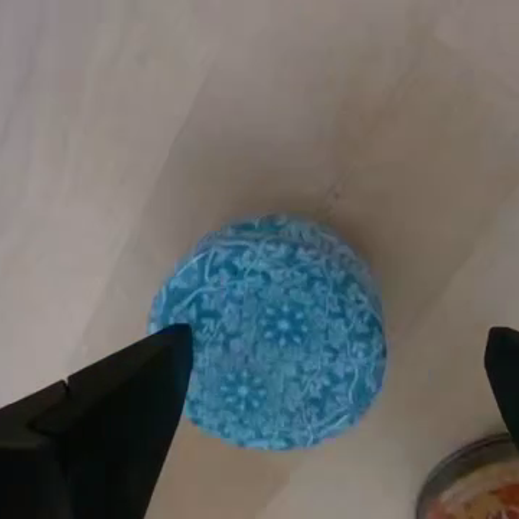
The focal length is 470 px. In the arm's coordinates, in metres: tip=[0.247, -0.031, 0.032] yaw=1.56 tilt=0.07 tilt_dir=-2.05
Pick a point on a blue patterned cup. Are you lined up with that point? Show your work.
Blue patterned cup: pixel (267, 332)
Going straight down, the gripper lands at: (336, 331)
Error right in the picture ≈ -0.017 m
Error up in the picture ≈ -0.001 m
Picture right, in the arm's axes = (cos(yaw), sin(yaw)) = (cos(1.56), sin(1.56)) = (0.011, 1.000)
Picture up, in the arm's axes = (-sin(yaw), cos(yaw)) = (-1.000, 0.011)
Move = error right × picture right + error up × picture up = -0.017 × (0.011, 1.000) + (-0.001) × (-1.000, 0.011) = (0.001, -0.017) m
New position = tip + move = (0.247, -0.031) + (0.001, -0.017) = (0.248, -0.048) m
Distance to move = √(0.001² + (-0.017)²) = 0.017 m
Lined up (within 0.02 m)? 0.017 < 0.02, so yes
